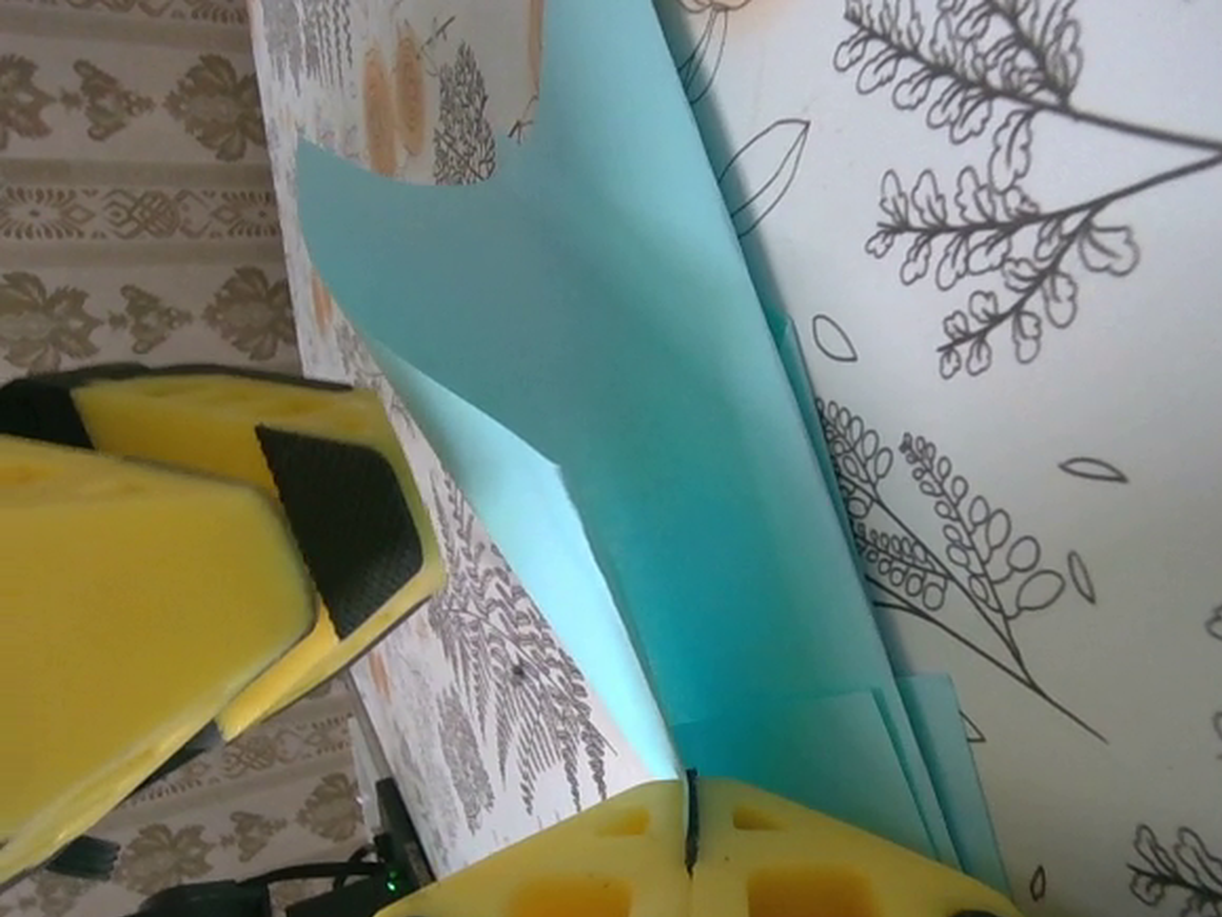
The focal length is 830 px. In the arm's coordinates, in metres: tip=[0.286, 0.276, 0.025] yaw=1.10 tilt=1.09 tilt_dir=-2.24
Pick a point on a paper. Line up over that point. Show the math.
Paper: at (574, 294)
Going straight down, the gripper lands at: (791, 783)
Gap right in the picture ≈ -0.040 m
Gap up in the picture ≈ 0.057 m
Picture right, in the arm's axes = (cos(yaw), sin(yaw)) = (cos(1.10), sin(1.10)) = (0.454, 0.891)
Picture up, in the arm's axes = (-sin(yaw), cos(yaw)) = (-0.891, 0.454)
Move = gap right · picture right + gap up · picture up = -0.040 · (0.454, 0.891) + 0.057 · (-0.891, 0.454) = (-0.069, -0.010) m
Goal = tip + move = (0.286, 0.276) + (-0.069, -0.010) = (0.217, 0.266) m
Distance to move = √((-0.069)² + (-0.010)²) = 0.070 m
Lined up already (within 0.02 m)? 0.070 ≥ 0.02, so no
